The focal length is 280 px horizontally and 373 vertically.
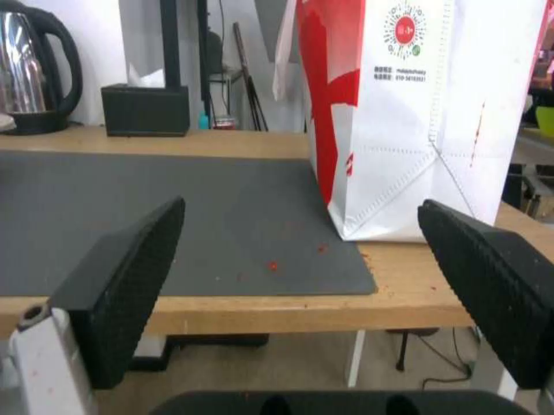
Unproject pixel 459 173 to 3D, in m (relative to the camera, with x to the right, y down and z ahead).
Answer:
(0.210, -0.030, 0.325)

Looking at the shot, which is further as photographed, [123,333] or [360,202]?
[360,202]

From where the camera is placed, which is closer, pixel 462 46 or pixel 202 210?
pixel 462 46

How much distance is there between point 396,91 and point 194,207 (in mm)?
294

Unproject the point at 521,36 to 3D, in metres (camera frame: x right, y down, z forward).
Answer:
(0.252, -0.134, 0.289)

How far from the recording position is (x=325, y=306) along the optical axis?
0.265 metres

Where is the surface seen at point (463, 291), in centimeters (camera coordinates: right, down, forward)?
(6.5, 2.2, 9.8)

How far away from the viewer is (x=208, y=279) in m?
0.286

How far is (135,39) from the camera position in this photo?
0.832m

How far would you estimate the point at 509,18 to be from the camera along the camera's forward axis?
0.936 feet

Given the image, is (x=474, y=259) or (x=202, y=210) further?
(x=202, y=210)

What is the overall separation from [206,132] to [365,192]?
0.615 metres

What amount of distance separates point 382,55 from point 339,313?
0.209 metres

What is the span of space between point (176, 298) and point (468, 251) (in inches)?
9.41

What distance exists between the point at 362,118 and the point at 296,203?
0.163 meters

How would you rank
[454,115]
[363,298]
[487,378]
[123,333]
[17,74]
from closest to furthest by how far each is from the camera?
1. [123,333]
2. [363,298]
3. [454,115]
4. [487,378]
5. [17,74]

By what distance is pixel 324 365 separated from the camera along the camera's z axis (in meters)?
1.264

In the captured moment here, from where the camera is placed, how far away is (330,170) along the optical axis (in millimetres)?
366

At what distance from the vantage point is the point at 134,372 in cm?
115.3

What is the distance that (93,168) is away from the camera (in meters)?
0.520

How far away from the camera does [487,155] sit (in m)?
0.319

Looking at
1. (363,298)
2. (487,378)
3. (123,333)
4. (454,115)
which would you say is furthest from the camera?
(487,378)

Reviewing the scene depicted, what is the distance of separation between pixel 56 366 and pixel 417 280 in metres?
0.314
